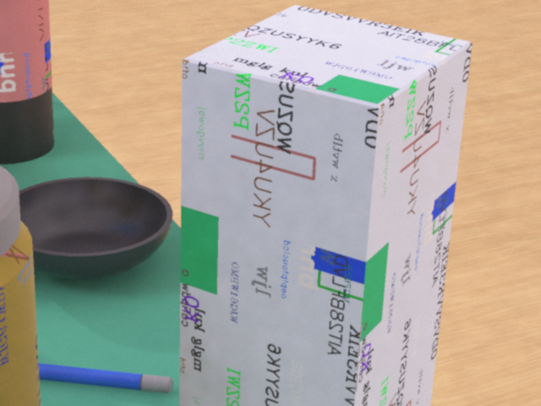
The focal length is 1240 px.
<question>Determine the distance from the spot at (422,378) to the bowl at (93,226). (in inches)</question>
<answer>11.1 inches</answer>
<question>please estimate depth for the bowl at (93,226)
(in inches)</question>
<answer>26.3 inches</answer>
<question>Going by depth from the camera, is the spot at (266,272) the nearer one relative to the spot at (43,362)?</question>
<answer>Yes</answer>
